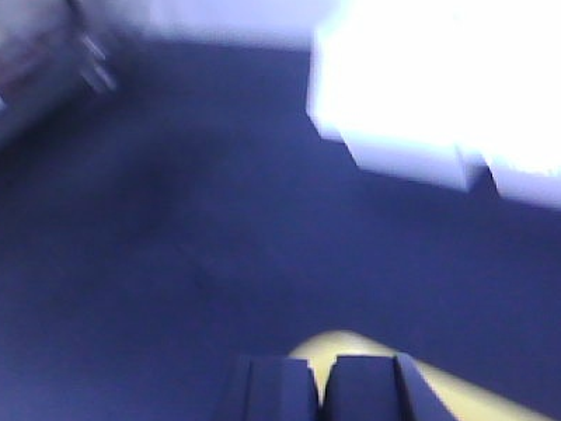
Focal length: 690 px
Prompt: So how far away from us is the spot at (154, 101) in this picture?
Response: It's about 951 mm away.

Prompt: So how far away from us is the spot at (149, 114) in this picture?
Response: It's about 927 mm away.

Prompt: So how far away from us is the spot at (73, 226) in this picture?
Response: It's about 773 mm away.

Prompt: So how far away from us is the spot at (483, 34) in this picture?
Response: It's about 536 mm away.

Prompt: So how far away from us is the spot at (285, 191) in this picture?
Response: It's about 684 mm away.

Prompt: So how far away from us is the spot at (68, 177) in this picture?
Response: It's about 870 mm away.

